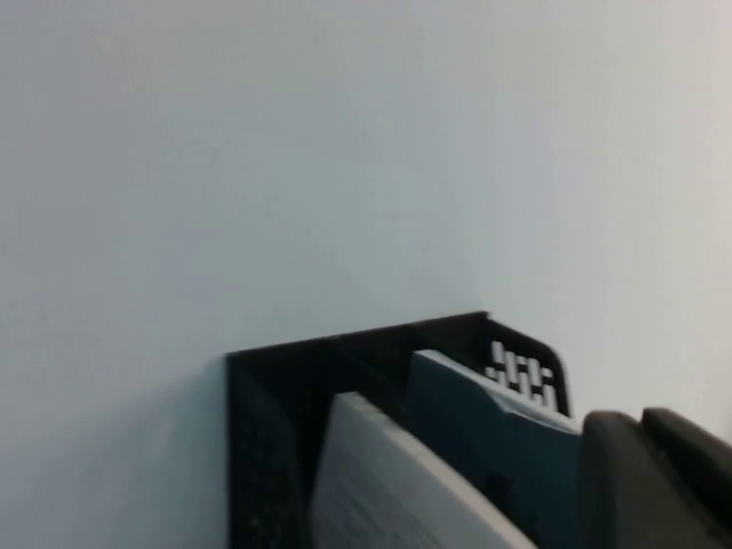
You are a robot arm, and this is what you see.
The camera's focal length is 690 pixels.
Tell me the distance between the camera and the point at x=663, y=503.
78 millimeters
The point at x=662, y=431 and the point at x=630, y=507: which one is nearer to the camera?
The point at x=630, y=507
Let me check the distance from the point at x=663, y=503 to the point at x=662, y=431.
24 millimeters
